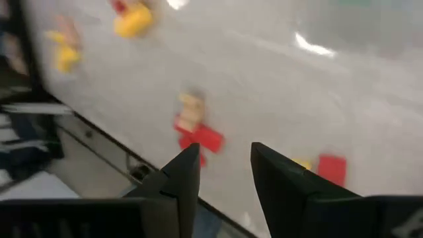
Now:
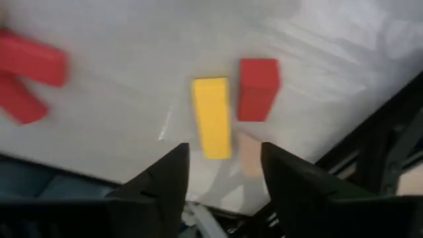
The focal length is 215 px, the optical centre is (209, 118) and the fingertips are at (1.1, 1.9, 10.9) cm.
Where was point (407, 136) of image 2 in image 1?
out of view
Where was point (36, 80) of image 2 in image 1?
[206, 147]
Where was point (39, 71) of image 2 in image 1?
[210, 144]
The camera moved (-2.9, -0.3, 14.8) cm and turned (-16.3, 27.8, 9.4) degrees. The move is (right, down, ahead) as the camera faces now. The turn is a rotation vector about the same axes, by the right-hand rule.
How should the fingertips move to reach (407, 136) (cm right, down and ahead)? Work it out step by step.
Same point in image 1: out of view, so can't triangulate
Estimated depth ~ 18.0 cm
Right of the camera ~ 16.8 cm
Down from the camera ~ 1.6 cm
From the fingertips = (right, down, depth) - fingertips = (16.8, 1.6, 18.0) - (1.1, 1.9, 10.9) = (15.7, -0.3, 7.1) cm
Between the fingers? no
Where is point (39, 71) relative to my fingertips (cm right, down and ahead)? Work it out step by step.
Same point in image 1: (210, 144)
Lens distortion: small
Corrected for the turn = (210, 144) rotated by (16.3, -27.8, -9.4) degrees = (96, 90)
Parallax in x = 96 - 39 = 57 px
Pixels from centre = 96 - 209 = -113 px
Depth = (focal length * move right - pixels from centre * move ahead) / parallax = (215 * (-2.9) - (-113) * 14.8) / 57 = (-623.5 - (-1672.4)) / 57 = 1048.9 / 57 = 18.4 cm
Right of the camera ~ -14.8 cm
Down from the camera ~ -4.0 cm
From the fingertips = (right, down, depth) - fingertips = (-14.8, -4.0, 18.4) - (1.1, 1.9, 10.9) = (-15.9, -5.9, 7.5) cm
Between the fingers? no
